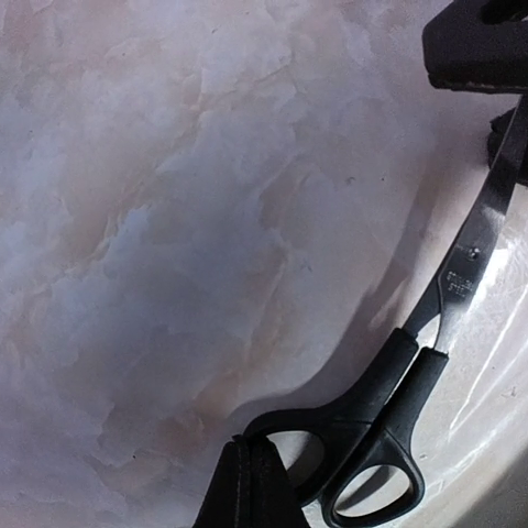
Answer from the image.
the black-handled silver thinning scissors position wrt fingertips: Right: 3.0 centimetres, then up: 0.8 centimetres, then forward: 0.1 centimetres.
